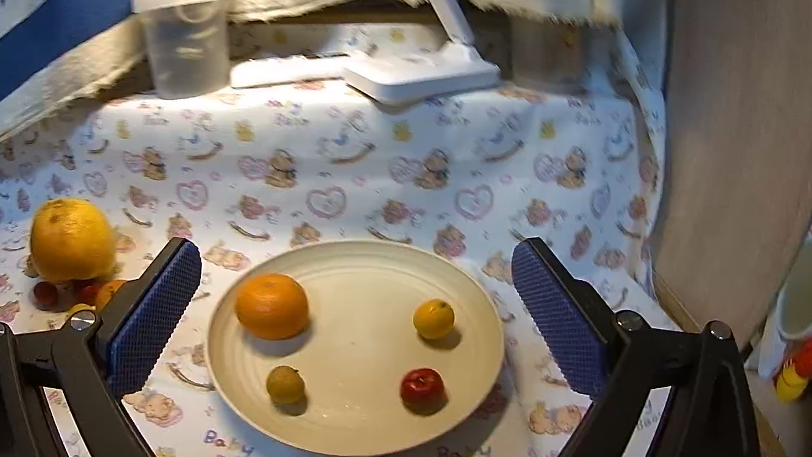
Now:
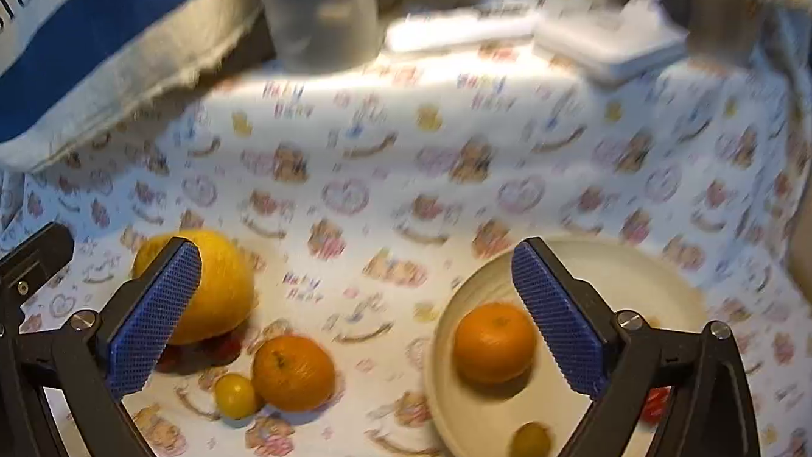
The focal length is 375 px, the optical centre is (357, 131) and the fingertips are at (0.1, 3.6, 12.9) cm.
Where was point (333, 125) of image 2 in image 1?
[181, 134]
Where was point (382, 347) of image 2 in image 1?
[197, 308]
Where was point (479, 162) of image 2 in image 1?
[286, 170]
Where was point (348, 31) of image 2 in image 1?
[199, 65]
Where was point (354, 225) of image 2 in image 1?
[199, 219]
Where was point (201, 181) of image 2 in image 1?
[96, 176]
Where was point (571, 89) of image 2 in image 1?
[357, 111]
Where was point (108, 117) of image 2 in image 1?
[35, 114]
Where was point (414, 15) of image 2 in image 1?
[259, 58]
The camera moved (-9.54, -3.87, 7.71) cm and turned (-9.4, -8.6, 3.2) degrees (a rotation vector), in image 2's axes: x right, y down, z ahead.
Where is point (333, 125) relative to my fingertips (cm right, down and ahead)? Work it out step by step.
In image 1: (181, 134)
Lens distortion: too large to triangulate
Depth ≈ 24.9 cm
Right of the camera = (x − centre x) × depth / focal length = (333 − 357) × 24.9 / 375 = -1.6 cm
Down from the camera = (y − centre y) × depth / focal length = (125 − 131) × 24.9 / 375 = -0.4 cm
From the fingertips = (right, down, depth) − fingertips = (-1.6, -0.4, 24.9) − (0.1, 3.6, 12.9) = (-1.7, -4.0, 12.0) cm
Would the fingertips close on that exact spot? no
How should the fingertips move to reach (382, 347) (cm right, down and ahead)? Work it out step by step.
In image 1: (197, 308)
Lens distortion: noticeable, but triangulation still works here
Without the rotation = (197, 308) rotated by (9.4, 8.6, -3.2) degrees = (275, 237)
Disparity in y = 237 − 347 = -110 px
Pixels from centre = 237 − 131 = 106 px
Depth = (focal length × move down − pixels from centre × move ahead) / disparity = (375 × (-3.87) − 106 × 7.71) / (-110) = (-1451.25 − 817.26) / (-110) = -2268.51 / (-110) = 20.6 cm
Right of the camera ≈ 1.5 cm
Down from the camera ≈ 13.4 cm
From the fingertips = (right, down, depth) − fingertips = (1.5, 13.4, 20.6) − (0.1, 3.6, 12.9) = (1.4, 9.8, 7.7) cm
Would the fingertips close on that exact spot? no
